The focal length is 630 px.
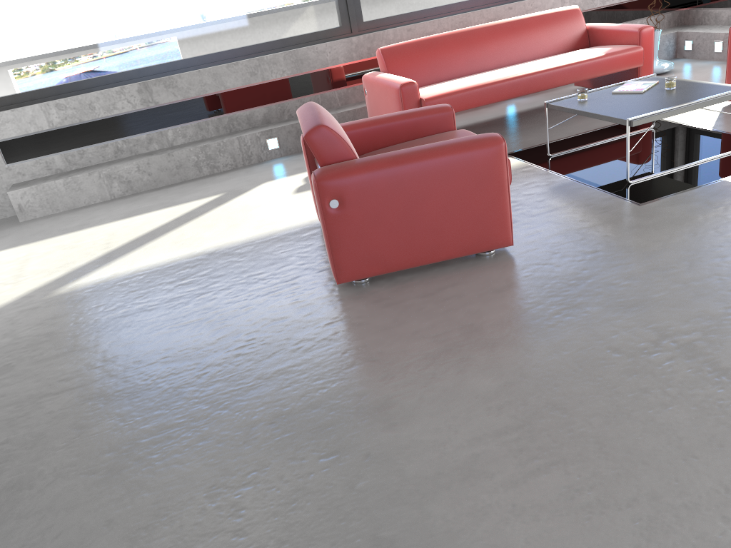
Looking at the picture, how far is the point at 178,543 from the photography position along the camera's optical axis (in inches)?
80.7

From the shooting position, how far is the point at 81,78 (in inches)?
241

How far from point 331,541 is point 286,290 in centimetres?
185

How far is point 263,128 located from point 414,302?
384cm

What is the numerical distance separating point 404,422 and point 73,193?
4841mm

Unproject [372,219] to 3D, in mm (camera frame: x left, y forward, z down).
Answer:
(-40, 3342, -288)

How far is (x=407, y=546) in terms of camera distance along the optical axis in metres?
1.89

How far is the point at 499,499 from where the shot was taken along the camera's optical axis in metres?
1.99

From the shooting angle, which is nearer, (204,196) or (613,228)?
(613,228)

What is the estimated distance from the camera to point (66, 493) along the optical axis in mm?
2365

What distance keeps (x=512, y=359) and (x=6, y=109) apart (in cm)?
551

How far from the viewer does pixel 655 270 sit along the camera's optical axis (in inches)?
122

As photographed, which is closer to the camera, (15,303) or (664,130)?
(15,303)

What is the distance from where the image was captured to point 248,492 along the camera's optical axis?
2.20 m

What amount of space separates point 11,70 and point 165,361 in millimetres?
4302

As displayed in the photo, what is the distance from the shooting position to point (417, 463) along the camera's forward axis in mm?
2194

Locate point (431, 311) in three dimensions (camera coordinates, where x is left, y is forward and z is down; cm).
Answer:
(-33, 313, 19)

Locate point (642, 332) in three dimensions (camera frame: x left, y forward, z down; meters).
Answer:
(-1.16, 2.66, 0.25)

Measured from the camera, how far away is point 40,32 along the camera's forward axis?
587cm

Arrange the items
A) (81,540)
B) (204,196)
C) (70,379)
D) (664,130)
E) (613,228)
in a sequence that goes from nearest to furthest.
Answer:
(81,540) → (70,379) → (613,228) → (664,130) → (204,196)

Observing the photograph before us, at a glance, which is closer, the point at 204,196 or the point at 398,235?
the point at 398,235

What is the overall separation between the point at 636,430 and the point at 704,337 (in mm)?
662

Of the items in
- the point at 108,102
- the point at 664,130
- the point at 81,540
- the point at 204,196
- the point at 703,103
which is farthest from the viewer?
the point at 108,102
